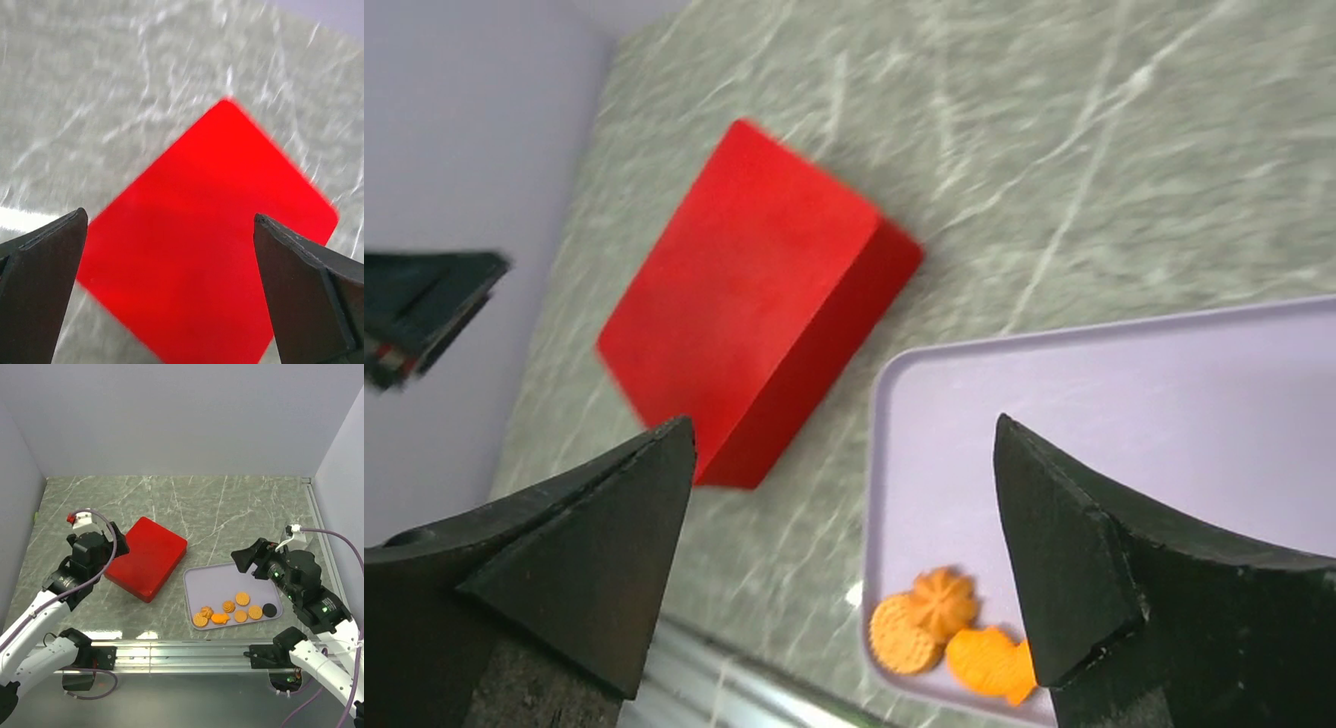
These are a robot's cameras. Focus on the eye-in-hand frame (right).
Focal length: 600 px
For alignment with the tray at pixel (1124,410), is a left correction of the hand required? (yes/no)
No
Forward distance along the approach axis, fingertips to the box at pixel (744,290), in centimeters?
About 24.7 centimeters
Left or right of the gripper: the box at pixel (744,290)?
Left
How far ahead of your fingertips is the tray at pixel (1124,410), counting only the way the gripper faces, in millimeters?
About 115 millimeters
